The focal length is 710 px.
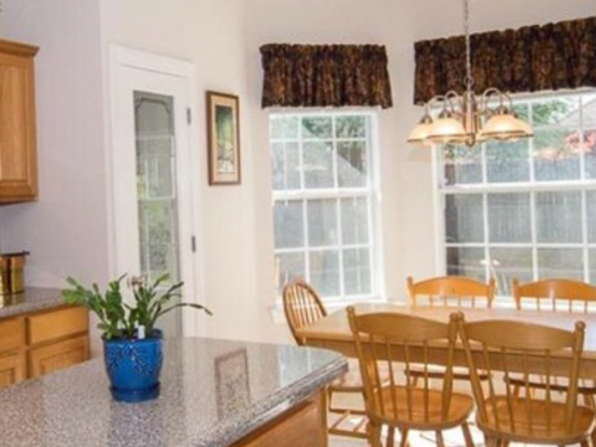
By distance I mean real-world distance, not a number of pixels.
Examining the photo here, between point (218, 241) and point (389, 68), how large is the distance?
179 centimetres

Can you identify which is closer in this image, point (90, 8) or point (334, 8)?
point (90, 8)

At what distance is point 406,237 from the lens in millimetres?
5167

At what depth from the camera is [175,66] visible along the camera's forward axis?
390 cm

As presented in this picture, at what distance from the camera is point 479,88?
4823 mm

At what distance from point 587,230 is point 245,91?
2338 millimetres

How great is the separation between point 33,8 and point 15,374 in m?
1.89

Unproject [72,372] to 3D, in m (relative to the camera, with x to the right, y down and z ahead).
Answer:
(-0.64, 0.42, 1.95)

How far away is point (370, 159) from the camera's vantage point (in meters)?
5.14

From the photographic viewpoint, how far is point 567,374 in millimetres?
3014

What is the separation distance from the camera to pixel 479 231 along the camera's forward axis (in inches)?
198

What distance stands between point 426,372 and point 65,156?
2003mm

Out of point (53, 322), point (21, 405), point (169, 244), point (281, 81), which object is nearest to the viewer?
point (21, 405)

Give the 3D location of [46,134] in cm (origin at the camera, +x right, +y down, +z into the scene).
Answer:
(-131, -46, 350)

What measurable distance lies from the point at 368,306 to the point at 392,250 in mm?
1276

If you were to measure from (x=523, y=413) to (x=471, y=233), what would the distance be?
7.13ft

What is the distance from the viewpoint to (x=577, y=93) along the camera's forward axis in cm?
477

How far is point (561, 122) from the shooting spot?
4841 millimetres

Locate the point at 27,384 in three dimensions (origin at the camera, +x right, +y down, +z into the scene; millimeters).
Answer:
(-720, 430, 1816)

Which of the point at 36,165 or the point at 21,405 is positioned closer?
the point at 21,405

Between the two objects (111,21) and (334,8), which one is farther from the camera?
(334,8)

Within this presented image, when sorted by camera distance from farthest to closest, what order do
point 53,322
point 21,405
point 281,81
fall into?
point 281,81
point 53,322
point 21,405

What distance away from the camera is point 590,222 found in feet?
15.7
